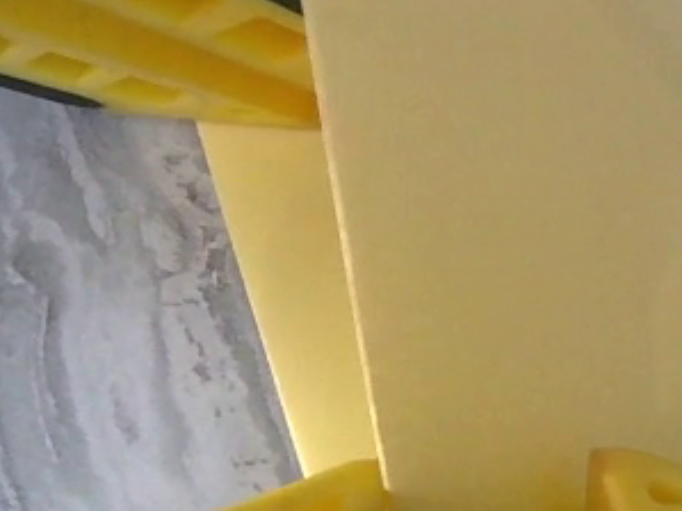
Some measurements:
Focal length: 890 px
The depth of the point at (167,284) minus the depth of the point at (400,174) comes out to 51 mm.
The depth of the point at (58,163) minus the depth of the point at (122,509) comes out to 21 mm.
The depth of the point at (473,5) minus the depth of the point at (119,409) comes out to -43 mm.
